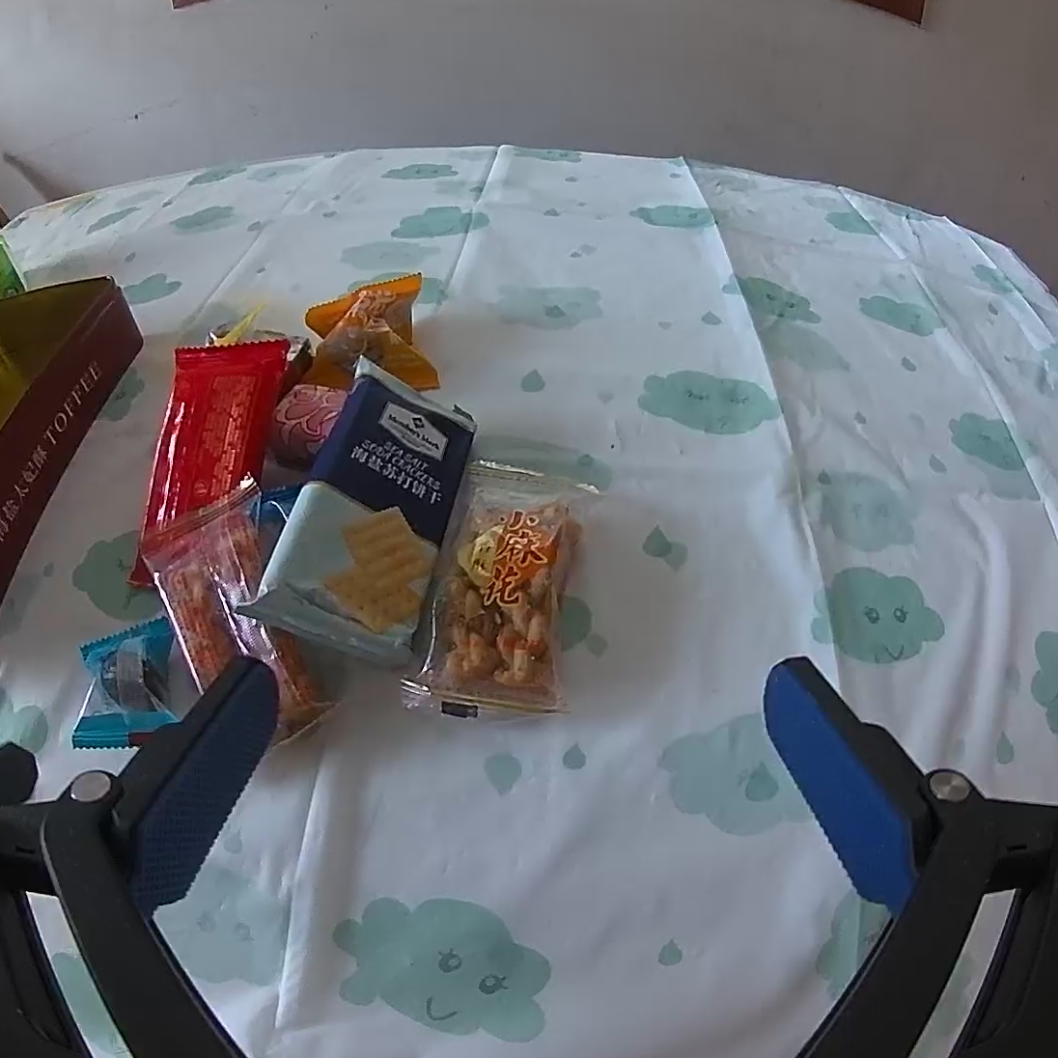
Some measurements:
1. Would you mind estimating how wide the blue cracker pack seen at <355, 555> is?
About 5.4 cm
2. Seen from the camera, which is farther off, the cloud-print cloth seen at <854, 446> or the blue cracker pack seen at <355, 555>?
The cloud-print cloth
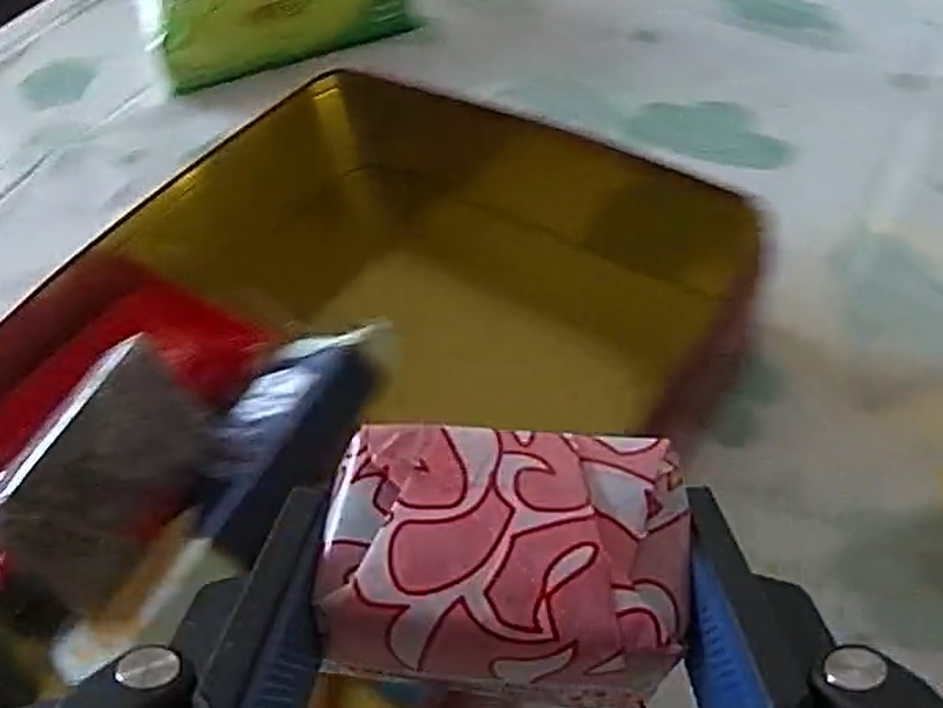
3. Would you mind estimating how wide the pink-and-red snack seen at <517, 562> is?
About 4.5 cm
